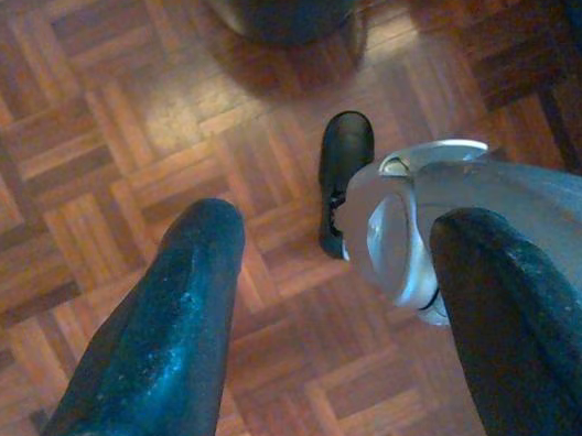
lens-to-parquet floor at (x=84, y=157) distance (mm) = 626
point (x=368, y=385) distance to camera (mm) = 658
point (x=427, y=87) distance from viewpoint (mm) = 607
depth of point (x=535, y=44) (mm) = 597
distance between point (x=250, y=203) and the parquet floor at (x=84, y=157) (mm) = 241
